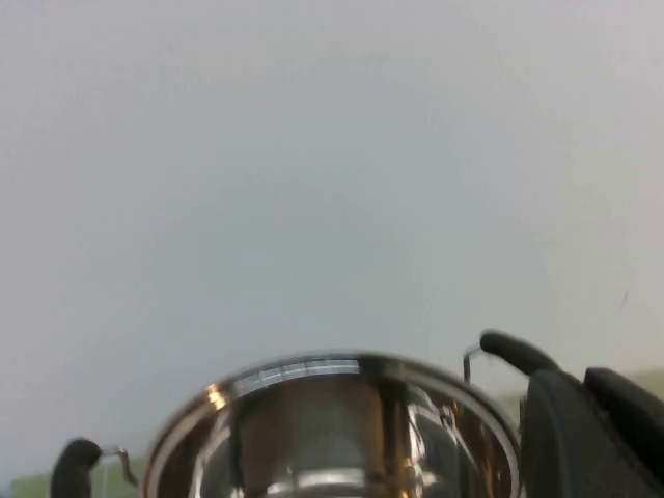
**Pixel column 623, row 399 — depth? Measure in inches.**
4

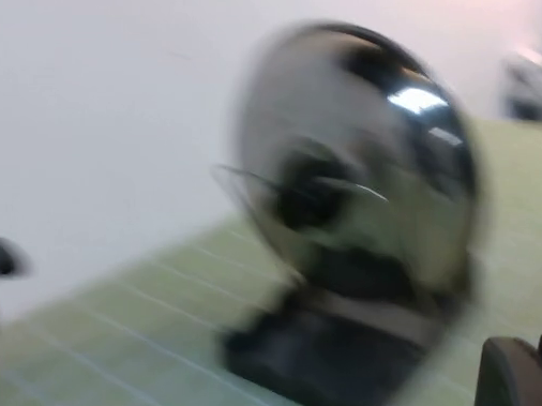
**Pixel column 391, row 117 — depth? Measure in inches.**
17

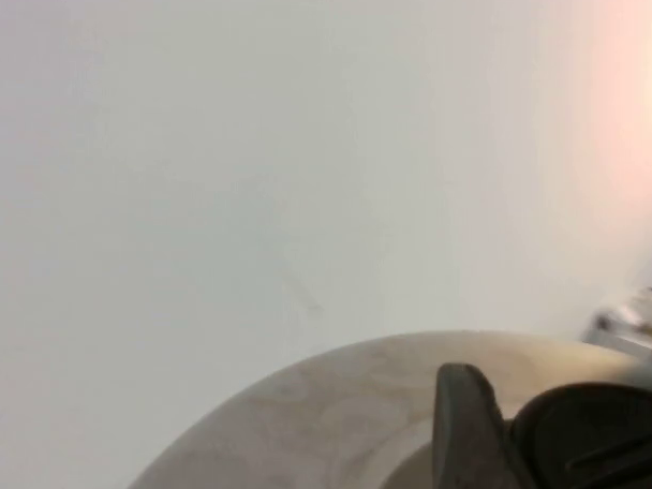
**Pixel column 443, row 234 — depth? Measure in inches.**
29

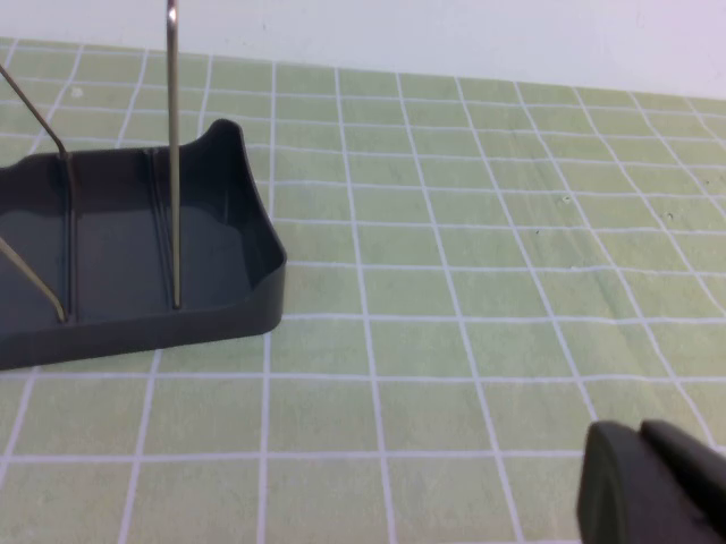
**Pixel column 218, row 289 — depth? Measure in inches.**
14

